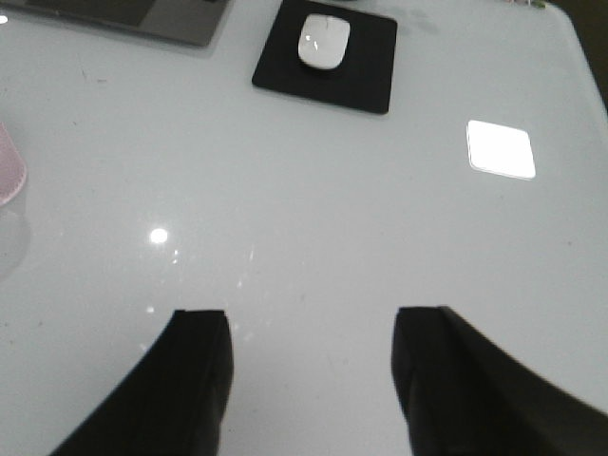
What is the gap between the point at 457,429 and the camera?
89 mm

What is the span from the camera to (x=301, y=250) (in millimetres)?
422

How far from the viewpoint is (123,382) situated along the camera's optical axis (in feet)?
0.256

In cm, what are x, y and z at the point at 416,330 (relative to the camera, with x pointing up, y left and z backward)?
(-2.5, -2.6, -10.4)

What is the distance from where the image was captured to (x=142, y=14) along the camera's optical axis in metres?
0.572

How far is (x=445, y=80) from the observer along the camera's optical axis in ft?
1.961

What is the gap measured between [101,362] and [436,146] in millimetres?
394

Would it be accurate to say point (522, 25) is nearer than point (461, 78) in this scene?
No

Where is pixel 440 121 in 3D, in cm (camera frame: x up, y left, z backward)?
(11.2, -16.3, -55.1)

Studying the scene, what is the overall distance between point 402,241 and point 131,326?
0.814ft

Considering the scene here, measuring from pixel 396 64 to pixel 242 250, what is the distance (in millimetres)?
342

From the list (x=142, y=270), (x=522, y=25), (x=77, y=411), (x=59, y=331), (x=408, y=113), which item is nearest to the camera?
(x=77, y=411)

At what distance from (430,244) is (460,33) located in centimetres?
37.3

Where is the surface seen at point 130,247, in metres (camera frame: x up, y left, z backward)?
(-0.026, 0.145, -0.400)

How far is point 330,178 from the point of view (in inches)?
18.72

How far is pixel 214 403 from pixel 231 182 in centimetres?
36.8

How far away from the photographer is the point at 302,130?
509mm

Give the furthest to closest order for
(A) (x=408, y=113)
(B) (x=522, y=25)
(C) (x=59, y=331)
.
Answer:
1. (B) (x=522, y=25)
2. (A) (x=408, y=113)
3. (C) (x=59, y=331)

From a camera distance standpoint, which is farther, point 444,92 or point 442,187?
point 444,92

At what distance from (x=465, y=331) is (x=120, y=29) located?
0.580 m

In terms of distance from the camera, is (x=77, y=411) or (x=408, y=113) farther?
(x=408, y=113)

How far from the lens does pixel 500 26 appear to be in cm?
69.3

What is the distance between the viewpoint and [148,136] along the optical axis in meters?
0.474
